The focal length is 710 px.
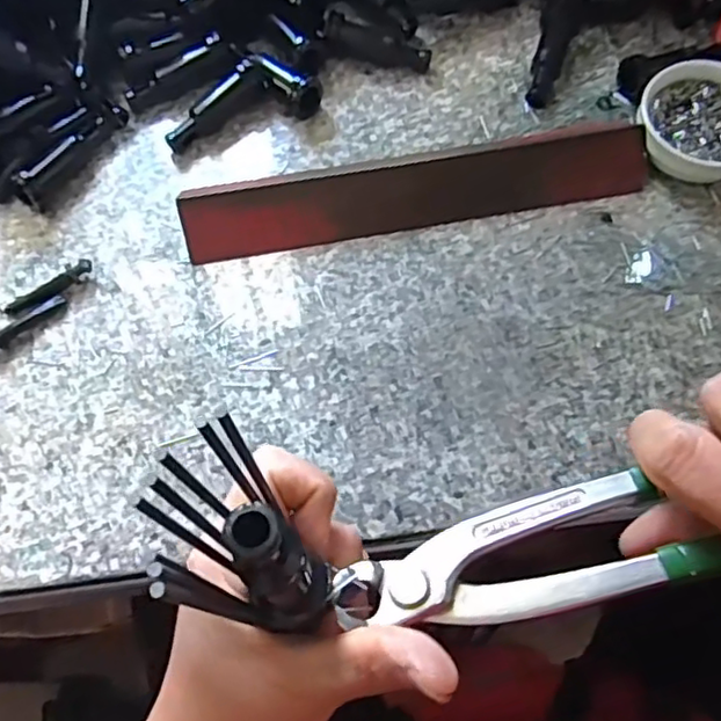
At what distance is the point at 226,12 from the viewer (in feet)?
1.500

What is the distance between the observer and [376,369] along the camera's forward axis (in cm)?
37.6

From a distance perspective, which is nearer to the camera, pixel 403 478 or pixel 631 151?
pixel 403 478

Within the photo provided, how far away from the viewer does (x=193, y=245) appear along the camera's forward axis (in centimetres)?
40.0

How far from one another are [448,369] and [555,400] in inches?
2.28

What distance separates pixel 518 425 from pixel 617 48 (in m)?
0.270

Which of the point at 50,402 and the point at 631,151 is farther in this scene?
the point at 631,151

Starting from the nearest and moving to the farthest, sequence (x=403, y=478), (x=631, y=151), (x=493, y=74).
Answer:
(x=403, y=478) < (x=631, y=151) < (x=493, y=74)

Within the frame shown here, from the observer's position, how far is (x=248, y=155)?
438 mm

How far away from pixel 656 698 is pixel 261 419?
31.0 cm

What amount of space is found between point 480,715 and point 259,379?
0.373 m

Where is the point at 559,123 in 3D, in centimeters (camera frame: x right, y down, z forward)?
(12.1, -14.1, 44.4)

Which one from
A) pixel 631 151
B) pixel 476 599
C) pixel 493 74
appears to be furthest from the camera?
pixel 493 74

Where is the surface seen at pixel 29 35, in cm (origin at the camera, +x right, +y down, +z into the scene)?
(-19.6, -19.0, 43.8)

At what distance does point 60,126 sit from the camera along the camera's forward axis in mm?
428

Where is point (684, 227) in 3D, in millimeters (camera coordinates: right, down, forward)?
(185, -73, 413)

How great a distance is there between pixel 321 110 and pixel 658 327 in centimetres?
23.4

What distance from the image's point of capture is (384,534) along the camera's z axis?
339 mm

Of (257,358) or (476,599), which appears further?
(257,358)

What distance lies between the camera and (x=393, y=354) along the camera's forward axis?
38.0 cm

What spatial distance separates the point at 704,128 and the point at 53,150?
0.371 metres

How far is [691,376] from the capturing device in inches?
14.72

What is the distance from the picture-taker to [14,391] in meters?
0.373
